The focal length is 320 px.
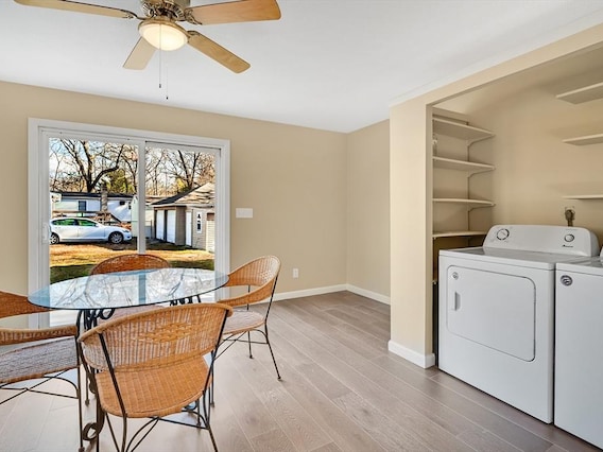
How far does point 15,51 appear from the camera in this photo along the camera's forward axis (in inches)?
90.8

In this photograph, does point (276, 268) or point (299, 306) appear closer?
point (276, 268)

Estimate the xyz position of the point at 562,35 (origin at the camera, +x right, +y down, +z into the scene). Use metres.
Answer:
(1.48, -1.08, 1.80)

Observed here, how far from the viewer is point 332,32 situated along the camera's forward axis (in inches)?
80.2

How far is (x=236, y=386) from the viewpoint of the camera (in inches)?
86.9

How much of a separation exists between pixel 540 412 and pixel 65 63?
4023mm

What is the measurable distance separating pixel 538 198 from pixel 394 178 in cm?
118

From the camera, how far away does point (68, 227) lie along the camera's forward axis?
3174 millimetres

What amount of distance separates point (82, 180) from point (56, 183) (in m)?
0.21

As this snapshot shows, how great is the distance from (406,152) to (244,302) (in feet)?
5.78

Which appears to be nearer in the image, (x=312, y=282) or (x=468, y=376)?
(x=468, y=376)

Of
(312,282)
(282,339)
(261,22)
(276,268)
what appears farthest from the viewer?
(312,282)

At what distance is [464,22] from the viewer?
6.14 feet

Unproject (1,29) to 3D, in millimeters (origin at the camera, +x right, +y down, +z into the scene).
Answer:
(-1901, -1248, 2029)

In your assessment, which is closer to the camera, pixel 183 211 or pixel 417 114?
pixel 417 114

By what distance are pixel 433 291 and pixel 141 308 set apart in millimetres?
2301

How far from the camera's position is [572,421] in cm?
171

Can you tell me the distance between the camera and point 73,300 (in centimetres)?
166

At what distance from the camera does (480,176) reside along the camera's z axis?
3.04 metres

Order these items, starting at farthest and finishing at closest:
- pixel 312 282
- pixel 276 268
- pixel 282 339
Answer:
pixel 312 282 → pixel 282 339 → pixel 276 268

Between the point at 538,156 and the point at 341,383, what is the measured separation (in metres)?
2.41

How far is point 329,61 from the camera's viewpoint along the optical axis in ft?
7.94

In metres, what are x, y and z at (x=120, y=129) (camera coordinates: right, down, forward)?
(-1.85, -0.98, 3.27)
